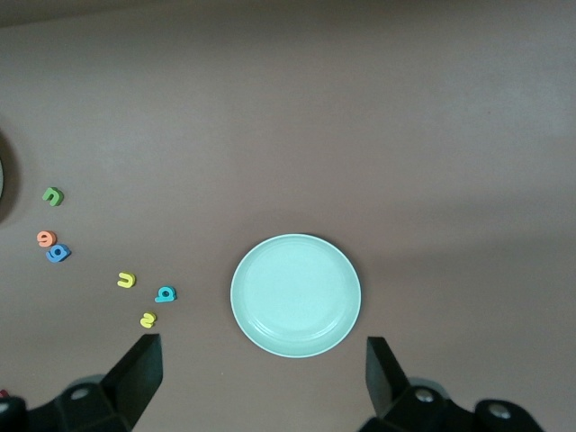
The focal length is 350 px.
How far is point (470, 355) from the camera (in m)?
0.549
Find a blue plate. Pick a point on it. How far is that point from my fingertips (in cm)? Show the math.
Where the fingertips would meet: at (267, 344), depth ≈ 16.4 cm
Blue plate: at (294, 292), depth ≈ 54.7 cm
Ahead = object depth - fingertip depth = 54.7 - 16.4 = 38.3 cm
Right of the fingertips ≈ 1.8 cm
Down from the fingertips ≈ 5.9 cm
Distance = √(ahead² + right² + down²) = √(38.3² + 1.8² + 5.9²) = 38.8 cm
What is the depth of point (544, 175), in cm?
50.1
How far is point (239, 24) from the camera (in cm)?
49.4
